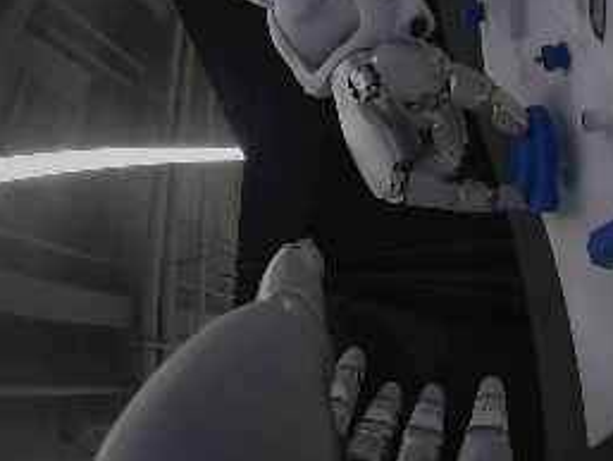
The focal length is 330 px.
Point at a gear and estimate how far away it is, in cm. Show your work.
Position in the image: (537, 161)
Edges: (535, 106), (535, 213)
Span in pixels = 213 − 106 = 107 px
Physical span ≈ 6.4 cm
Depth = focal length × physical span / span in pixels = 330 × 6.4 / 107 = 19.7 cm
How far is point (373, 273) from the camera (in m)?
1.10
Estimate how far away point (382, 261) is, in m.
1.11
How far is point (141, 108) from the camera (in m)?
2.60
